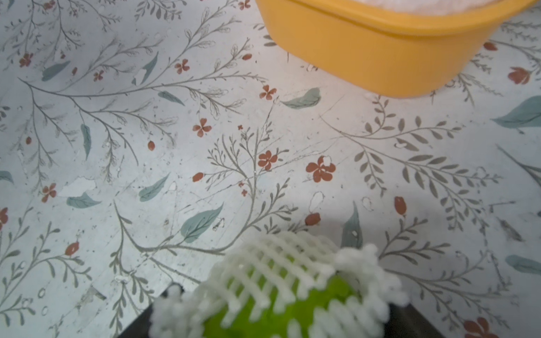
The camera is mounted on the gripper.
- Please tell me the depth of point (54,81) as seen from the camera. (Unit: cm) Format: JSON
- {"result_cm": 23.9}
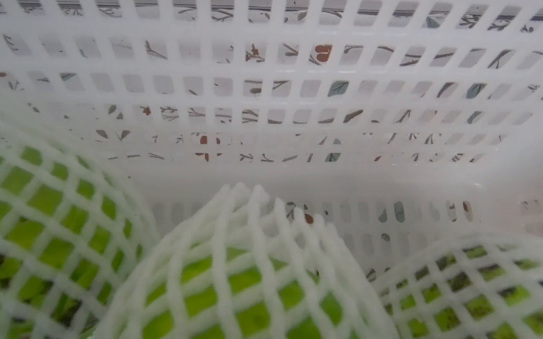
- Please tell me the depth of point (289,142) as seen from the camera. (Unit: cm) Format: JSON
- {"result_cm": 13.4}
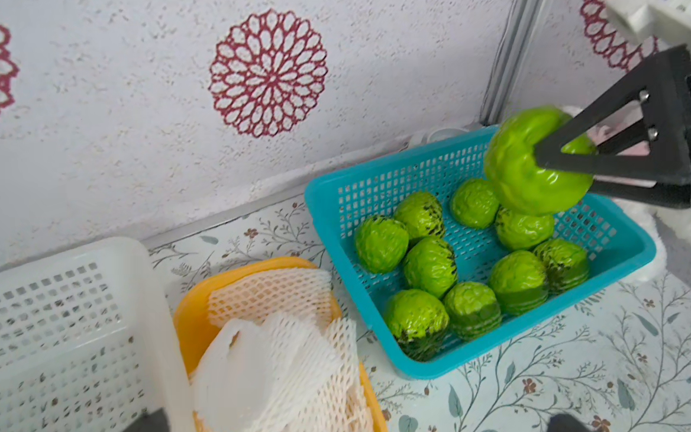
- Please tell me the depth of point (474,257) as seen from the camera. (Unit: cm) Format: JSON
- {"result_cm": 55.0}
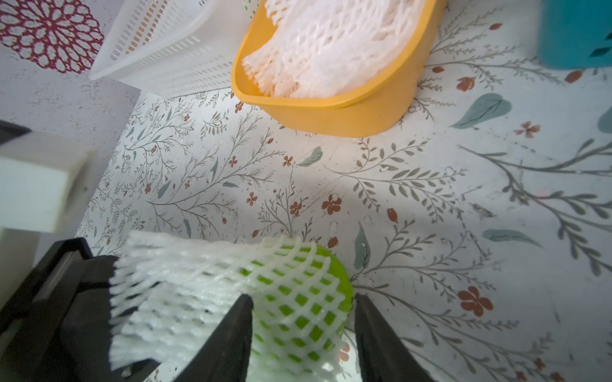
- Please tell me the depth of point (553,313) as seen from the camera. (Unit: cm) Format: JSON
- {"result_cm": 10.6}
